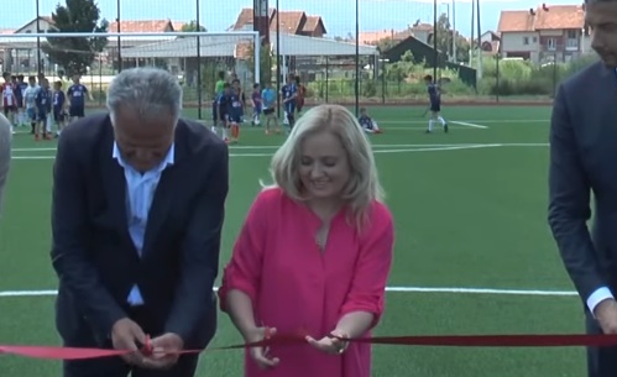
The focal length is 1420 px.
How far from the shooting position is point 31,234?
1524cm

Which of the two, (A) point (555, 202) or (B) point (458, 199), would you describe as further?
(B) point (458, 199)

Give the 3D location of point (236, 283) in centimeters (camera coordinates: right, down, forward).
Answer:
(-24, 32, 470)

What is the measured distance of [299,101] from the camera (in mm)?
40987

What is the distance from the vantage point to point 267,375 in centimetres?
457

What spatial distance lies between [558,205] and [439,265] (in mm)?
8141

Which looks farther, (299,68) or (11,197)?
(299,68)

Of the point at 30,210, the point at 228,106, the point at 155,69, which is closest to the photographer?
the point at 155,69

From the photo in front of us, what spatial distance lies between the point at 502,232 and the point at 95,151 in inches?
435

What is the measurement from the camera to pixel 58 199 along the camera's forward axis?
15.4ft

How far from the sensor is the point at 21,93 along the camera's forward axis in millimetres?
41155

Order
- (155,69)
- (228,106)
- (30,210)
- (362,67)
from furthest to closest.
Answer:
(362,67) → (228,106) → (30,210) → (155,69)

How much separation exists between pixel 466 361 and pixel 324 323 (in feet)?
13.7

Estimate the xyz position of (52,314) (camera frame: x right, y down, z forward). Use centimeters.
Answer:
(-188, 92, 1036)

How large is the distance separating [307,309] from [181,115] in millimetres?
762

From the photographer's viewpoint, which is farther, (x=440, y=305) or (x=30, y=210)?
(x=30, y=210)

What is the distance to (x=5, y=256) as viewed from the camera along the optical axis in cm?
1345

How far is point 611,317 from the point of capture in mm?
4509

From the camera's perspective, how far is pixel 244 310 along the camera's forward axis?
4.64m

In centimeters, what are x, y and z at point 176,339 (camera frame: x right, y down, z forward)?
(-42, 48, 453)

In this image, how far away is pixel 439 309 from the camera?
34.5ft

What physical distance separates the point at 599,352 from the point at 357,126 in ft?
3.64

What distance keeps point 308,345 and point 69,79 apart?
52.4 meters
